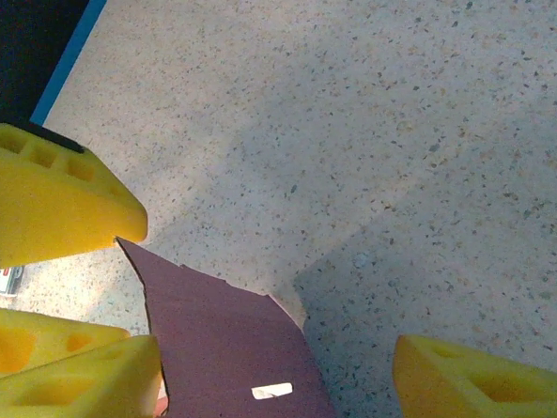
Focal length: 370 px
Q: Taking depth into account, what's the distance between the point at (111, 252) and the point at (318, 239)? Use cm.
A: ~20.4 centimetres
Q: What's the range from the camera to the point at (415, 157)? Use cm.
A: Around 20.0 centimetres.
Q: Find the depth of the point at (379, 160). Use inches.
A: 8.3 inches, roughly.
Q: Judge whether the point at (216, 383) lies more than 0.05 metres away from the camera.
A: Yes.
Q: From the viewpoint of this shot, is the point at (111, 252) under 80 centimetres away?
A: Yes.
